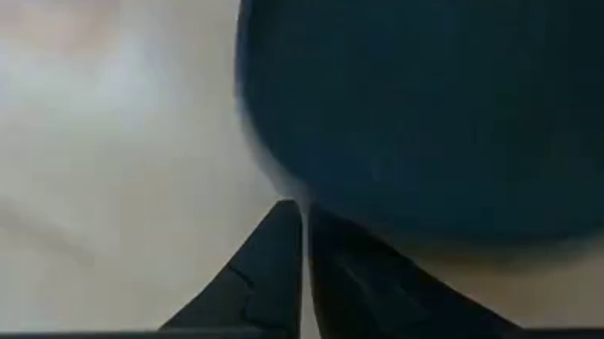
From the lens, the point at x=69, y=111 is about 0.135 m away.
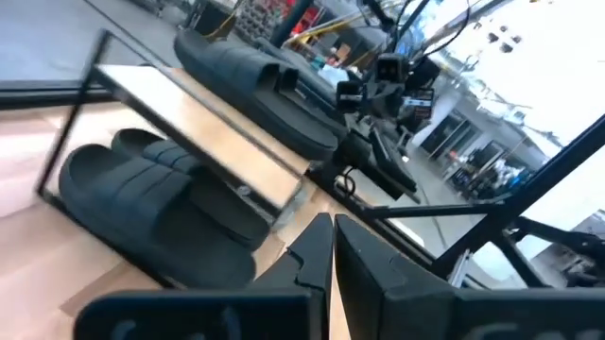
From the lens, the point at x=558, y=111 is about 3.437 m away.
